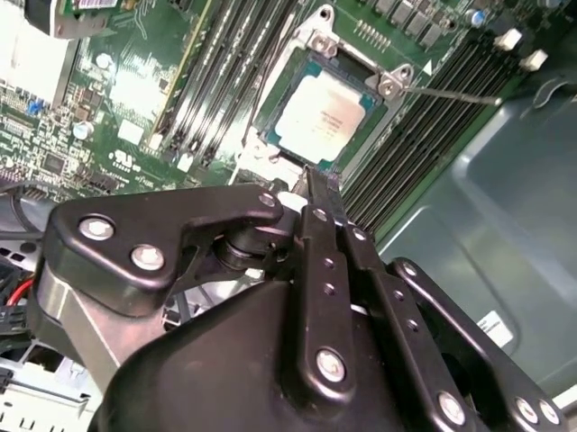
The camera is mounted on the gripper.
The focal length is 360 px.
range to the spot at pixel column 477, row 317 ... 17 centimetres.
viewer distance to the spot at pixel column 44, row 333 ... 8 centimetres.
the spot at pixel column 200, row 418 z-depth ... 5 centimetres.
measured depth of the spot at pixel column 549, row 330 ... 14 centimetres.
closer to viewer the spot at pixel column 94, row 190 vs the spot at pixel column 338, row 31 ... The spot at pixel column 338, row 31.
